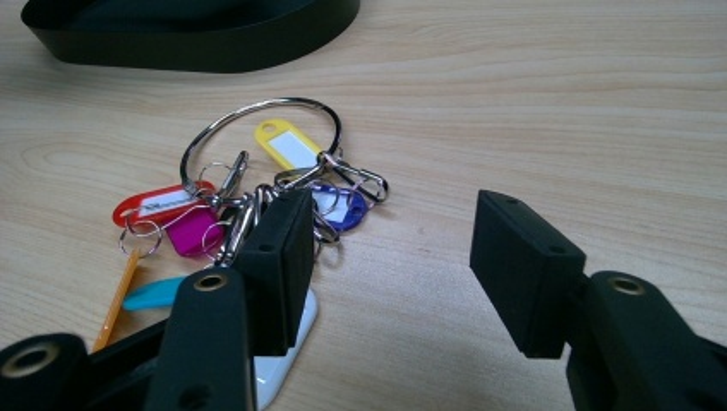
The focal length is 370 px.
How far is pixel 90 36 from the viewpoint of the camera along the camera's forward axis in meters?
0.268

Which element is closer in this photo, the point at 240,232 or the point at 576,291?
the point at 576,291

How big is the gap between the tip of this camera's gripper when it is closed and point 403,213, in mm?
49

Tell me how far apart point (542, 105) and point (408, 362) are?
143 millimetres

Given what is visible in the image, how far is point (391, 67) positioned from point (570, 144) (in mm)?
112

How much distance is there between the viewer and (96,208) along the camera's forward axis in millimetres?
194

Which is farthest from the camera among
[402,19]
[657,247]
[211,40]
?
[402,19]

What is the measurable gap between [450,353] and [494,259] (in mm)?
50

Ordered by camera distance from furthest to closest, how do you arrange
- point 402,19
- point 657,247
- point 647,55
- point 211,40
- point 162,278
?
point 402,19 > point 211,40 > point 647,55 > point 162,278 > point 657,247

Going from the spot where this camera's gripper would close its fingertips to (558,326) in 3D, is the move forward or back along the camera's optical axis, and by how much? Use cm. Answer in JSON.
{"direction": "back", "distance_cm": 3.8}

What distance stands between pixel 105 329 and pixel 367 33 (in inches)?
8.96

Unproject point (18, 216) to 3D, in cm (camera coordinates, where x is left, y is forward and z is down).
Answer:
(18.6, 20.0, 0.6)

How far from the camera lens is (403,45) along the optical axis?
241 millimetres

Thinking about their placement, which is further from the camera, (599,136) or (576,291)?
(599,136)

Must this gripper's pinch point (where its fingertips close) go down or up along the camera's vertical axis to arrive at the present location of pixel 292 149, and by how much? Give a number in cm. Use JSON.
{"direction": "up", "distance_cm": 3.4}

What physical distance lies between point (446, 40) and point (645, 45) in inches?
4.30

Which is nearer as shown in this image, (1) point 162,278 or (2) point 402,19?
(1) point 162,278

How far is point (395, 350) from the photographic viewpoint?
5.01 inches

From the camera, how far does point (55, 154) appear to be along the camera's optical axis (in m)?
0.229

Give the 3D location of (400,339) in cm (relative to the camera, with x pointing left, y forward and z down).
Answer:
(-1.3, 12.9, 4.7)

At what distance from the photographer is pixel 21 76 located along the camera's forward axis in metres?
0.303

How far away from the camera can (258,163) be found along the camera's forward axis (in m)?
0.194

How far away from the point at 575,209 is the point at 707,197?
4.9 cm

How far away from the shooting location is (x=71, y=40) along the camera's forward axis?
278 millimetres

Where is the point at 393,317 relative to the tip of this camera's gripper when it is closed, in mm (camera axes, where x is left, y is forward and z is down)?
(-2, 22, 34)

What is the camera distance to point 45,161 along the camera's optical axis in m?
0.226

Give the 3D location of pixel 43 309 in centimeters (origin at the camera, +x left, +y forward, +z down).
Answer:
(13.8, 16.0, 4.5)
